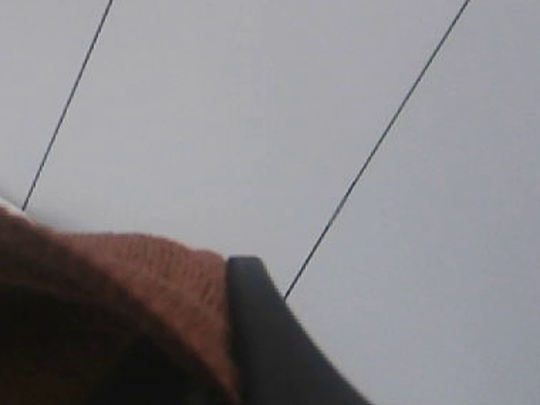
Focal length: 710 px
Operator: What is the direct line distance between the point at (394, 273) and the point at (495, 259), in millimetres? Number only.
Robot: 120
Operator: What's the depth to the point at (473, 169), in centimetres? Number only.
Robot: 84.5
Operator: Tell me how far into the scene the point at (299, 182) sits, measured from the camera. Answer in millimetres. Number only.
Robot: 905
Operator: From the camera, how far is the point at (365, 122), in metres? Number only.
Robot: 0.851
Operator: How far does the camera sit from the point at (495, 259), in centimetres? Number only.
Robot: 88.5
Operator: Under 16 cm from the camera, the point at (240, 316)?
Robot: Yes.
